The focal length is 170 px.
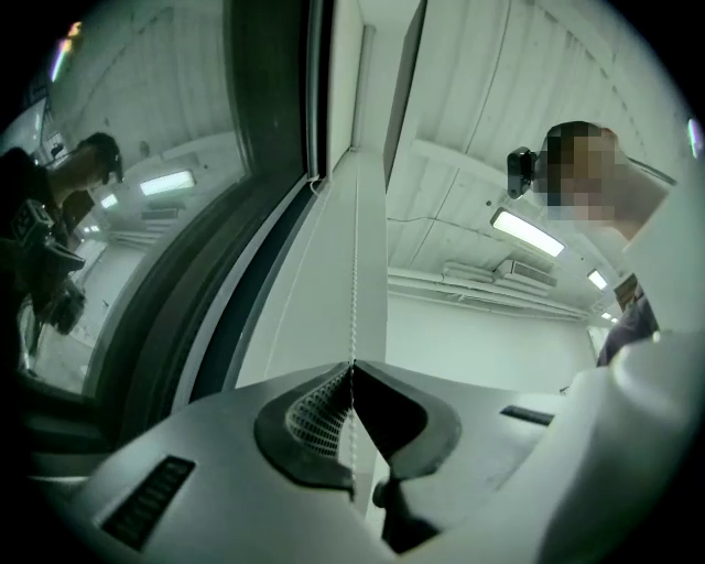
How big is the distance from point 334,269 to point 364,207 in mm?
282

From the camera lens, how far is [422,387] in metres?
0.069

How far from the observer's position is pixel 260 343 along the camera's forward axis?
259 mm

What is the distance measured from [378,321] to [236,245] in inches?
11.61

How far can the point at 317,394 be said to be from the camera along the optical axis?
72 millimetres

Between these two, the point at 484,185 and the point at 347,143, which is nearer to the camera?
the point at 347,143

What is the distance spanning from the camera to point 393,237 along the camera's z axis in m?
1.957

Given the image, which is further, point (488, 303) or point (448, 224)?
point (488, 303)

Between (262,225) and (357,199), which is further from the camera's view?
(357,199)

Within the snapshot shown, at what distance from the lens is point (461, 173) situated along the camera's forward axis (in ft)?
4.060

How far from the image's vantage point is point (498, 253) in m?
1.840

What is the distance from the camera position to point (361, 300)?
1.094 feet

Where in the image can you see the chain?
(354, 296)

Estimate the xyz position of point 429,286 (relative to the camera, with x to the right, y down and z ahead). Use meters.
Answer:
(0.946, 0.064, 1.960)

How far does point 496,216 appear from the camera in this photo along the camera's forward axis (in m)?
1.181

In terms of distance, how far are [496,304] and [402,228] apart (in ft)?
6.963

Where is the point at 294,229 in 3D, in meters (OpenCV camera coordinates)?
(-0.144, -0.129, 0.388)

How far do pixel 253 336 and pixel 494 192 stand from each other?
7.115 ft
